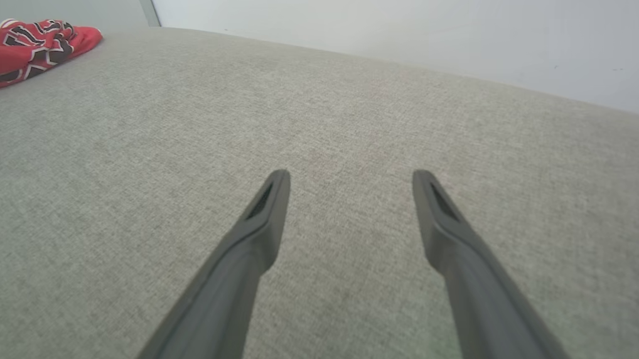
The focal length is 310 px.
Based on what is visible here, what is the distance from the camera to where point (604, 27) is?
0.324m

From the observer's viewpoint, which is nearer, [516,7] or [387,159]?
[387,159]

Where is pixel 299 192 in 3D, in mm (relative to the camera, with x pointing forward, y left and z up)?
(157, 10, -7)

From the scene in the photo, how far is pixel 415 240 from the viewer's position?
0.129m

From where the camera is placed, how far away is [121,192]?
170 millimetres

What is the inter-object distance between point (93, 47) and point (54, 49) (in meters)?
0.070

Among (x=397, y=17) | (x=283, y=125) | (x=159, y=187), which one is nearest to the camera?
(x=159, y=187)

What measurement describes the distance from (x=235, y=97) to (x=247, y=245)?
189 millimetres

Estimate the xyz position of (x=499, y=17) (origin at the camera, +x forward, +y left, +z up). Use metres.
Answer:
(0.384, -0.249, 0.225)

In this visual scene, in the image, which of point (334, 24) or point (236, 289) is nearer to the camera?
point (236, 289)

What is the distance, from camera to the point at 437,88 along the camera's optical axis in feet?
0.829

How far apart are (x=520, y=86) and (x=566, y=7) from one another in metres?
0.113

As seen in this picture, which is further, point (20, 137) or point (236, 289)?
point (20, 137)

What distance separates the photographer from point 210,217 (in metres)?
0.151

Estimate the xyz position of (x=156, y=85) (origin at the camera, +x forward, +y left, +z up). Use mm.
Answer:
(273, 143, 83)

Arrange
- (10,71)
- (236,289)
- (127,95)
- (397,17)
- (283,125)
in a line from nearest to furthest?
(236,289), (283,125), (127,95), (10,71), (397,17)

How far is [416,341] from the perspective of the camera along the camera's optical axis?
0.100 meters

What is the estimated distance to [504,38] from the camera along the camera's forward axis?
0.395 m

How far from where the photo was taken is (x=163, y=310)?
4.70 inches

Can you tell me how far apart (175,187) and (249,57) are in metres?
0.211

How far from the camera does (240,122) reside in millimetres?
214

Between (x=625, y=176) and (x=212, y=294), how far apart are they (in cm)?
20.8

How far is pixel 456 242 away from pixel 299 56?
12.14 inches
